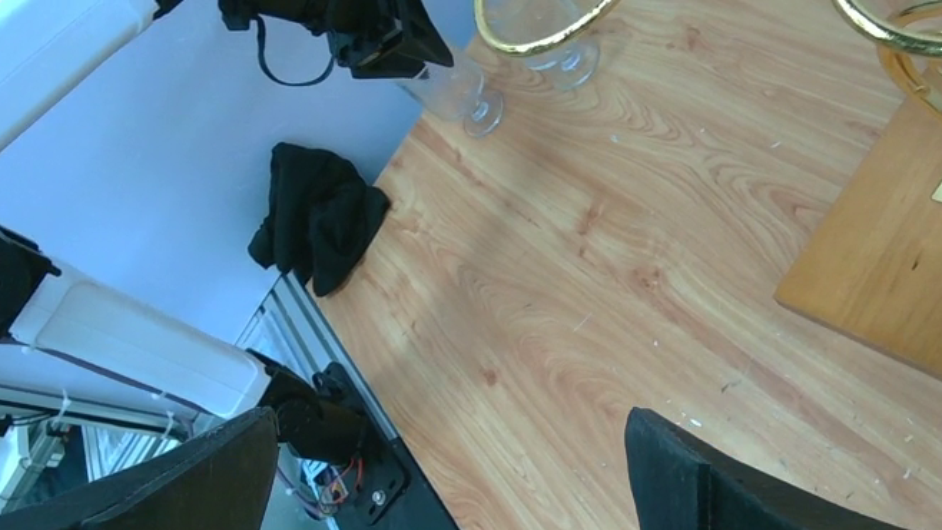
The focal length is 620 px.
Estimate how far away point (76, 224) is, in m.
0.695
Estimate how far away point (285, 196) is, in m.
0.745
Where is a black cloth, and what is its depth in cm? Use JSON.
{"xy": [321, 222], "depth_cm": 73.6}
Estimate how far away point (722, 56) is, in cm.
51.3
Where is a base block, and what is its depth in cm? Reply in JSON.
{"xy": [919, 272], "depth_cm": 36.3}
